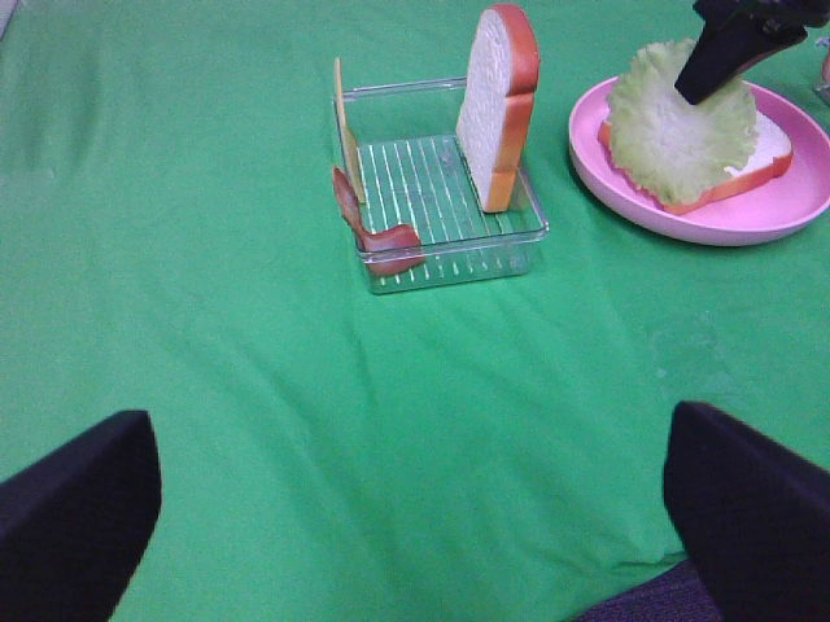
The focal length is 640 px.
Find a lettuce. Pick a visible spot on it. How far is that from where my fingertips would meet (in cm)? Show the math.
Where the fingertips would meet: pixel (412, 450), depth ≈ 12.1 cm
Lettuce: pixel (676, 148), depth ≈ 49.3 cm
Forward = object depth - fingertip depth = 49.3 - 12.1 = 37.2 cm
Right of the fingertips ≈ 20.2 cm
Down from the fingertips ≈ -13.5 cm
Total distance = √(forward² + right² + down²) = √(37.2² + 20.2² + (-13.5)²) = 44.4 cm
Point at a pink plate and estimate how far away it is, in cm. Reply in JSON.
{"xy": [773, 210], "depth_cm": 50.8}
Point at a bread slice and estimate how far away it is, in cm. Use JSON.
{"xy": [502, 70], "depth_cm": 44.4}
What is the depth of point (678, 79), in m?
0.465
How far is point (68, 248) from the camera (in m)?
0.497
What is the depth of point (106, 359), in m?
0.432
